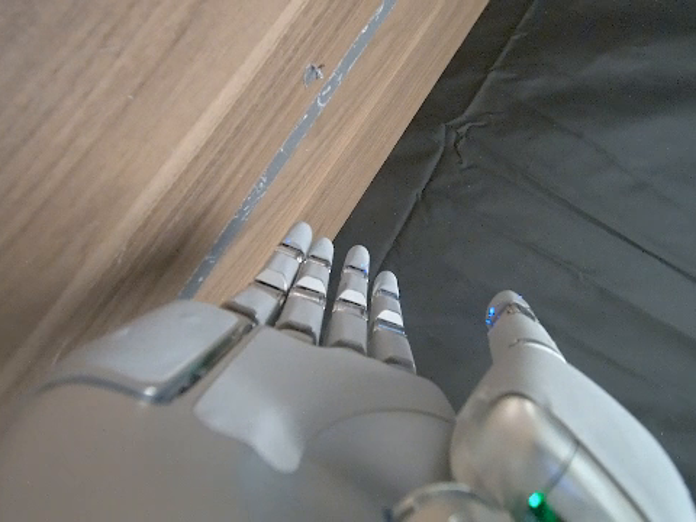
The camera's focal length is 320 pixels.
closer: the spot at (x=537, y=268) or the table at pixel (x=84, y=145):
table at pixel (x=84, y=145)
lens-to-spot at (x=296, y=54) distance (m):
0.216
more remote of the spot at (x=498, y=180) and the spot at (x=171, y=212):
spot at (x=498, y=180)
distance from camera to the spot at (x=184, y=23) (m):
0.149
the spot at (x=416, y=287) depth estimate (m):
0.498
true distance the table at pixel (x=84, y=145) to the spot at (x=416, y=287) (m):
0.424
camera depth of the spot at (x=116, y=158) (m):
0.155
